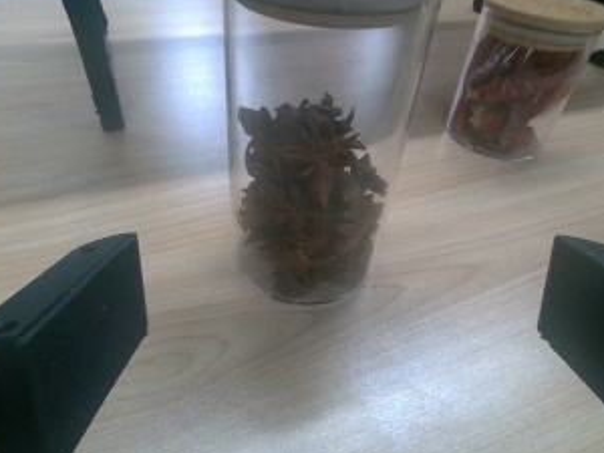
Between the point at (478, 5) and the point at (212, 379), which is at greater depth?
=> The point at (478, 5).
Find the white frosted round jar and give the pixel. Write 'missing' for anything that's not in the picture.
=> missing
Would you say the point at (419, 296) sits under 0.4 meters away from the camera? True or false?
=> True.
At which pixel can you see a star anise jar, and how far away, in metres? Write 'missing' for anything that's not in the picture.
=> (311, 154), 0.131 meters
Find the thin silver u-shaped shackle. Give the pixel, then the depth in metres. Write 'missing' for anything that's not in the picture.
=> missing
